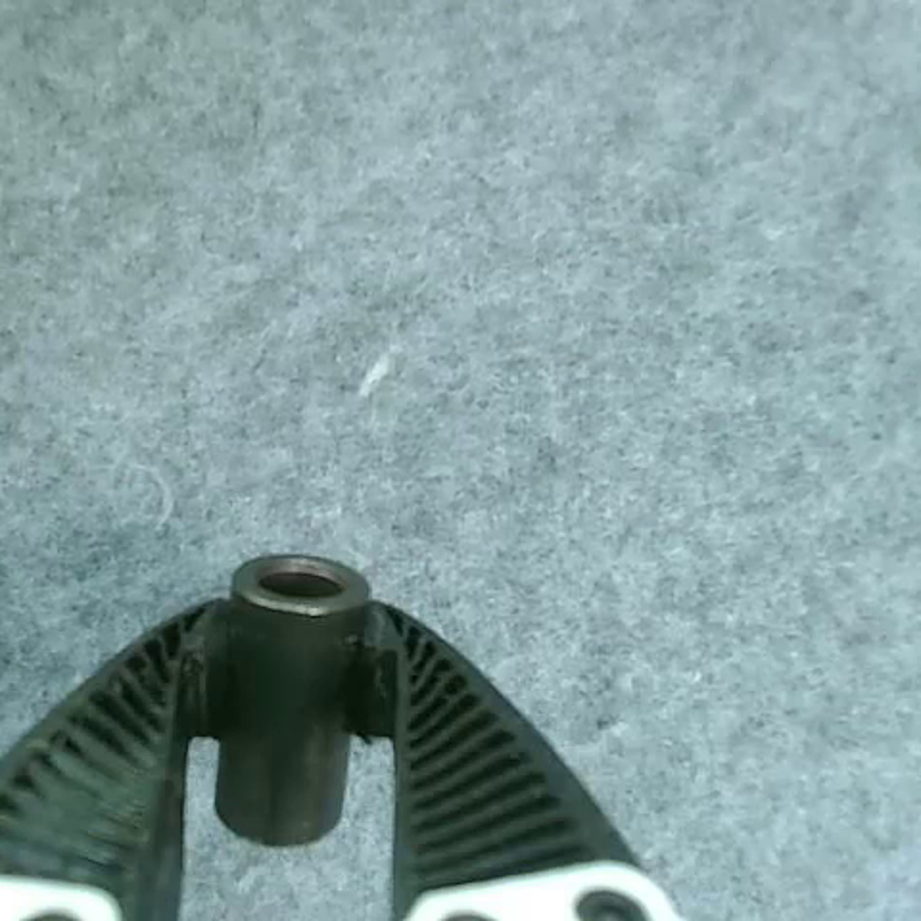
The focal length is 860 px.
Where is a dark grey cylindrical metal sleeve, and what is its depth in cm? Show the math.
Pixel: (294, 614)
Edges: (265, 843), (302, 558)
Apparent size = sqrt((302 - 265)**2 + (843 - 558)**2) = 287 px
Actual size ~ 3.9 cm
Distance from the camera = focal length * actual size / apparent size = 860 * 3.9 / 287 = 11.7 cm
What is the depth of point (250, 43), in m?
0.206
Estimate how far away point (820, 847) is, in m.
0.166
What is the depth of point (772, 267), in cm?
18.3
